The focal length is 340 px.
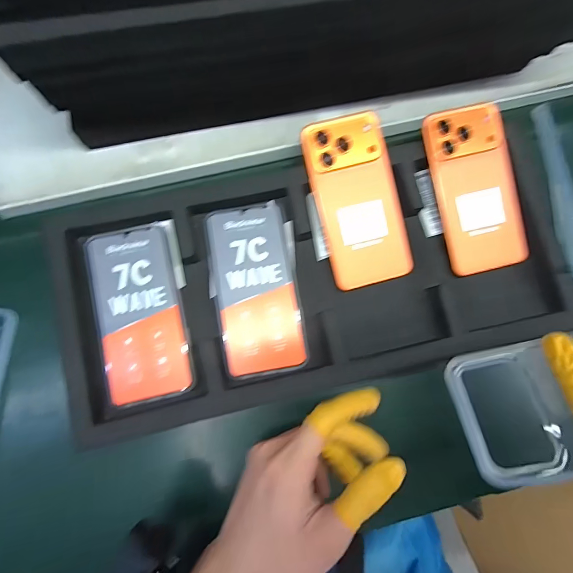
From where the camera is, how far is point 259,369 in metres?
0.319

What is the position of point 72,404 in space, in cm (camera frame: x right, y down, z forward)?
(-18.8, 10.3, 29.4)

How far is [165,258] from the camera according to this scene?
33.5 cm

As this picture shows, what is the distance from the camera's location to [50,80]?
0.278 metres

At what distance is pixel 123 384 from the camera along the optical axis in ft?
1.008

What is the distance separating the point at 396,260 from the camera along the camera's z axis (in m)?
0.343

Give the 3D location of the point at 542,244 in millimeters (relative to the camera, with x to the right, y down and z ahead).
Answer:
(253, -41, 345)

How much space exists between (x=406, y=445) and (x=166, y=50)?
48.0 centimetres

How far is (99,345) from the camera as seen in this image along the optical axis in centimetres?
31.4

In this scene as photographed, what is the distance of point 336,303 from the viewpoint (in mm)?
348

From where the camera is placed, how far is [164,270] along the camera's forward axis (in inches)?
13.06

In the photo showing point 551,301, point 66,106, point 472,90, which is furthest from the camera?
point 472,90

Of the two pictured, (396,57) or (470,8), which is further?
(396,57)

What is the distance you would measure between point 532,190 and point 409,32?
0.645 feet

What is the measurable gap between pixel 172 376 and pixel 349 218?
22.7 centimetres

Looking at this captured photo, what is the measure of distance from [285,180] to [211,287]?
13.1cm

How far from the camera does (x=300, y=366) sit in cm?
32.3

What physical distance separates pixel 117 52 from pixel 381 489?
40.2 cm

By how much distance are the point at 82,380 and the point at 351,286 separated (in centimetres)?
26.3

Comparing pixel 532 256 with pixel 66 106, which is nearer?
pixel 66 106

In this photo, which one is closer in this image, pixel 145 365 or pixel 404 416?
pixel 145 365

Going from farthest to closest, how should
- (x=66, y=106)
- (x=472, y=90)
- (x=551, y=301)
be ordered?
(x=472, y=90)
(x=551, y=301)
(x=66, y=106)

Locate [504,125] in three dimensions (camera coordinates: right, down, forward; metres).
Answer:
(0.221, -0.163, 0.355)
